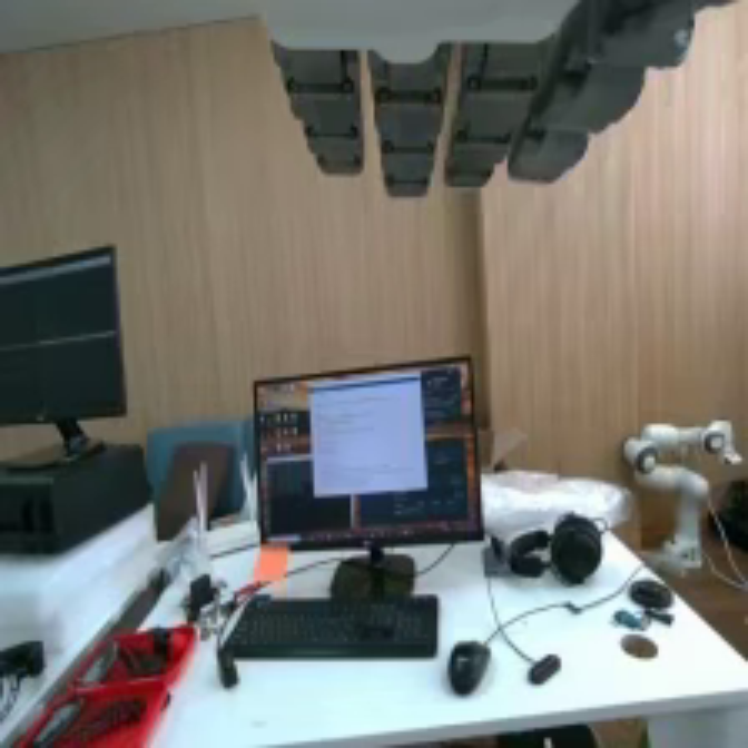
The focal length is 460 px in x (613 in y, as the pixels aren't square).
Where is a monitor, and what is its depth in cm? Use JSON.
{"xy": [375, 462], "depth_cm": 107.6}
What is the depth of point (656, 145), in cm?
254.1
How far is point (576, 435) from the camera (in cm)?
252.7
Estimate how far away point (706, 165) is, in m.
2.549
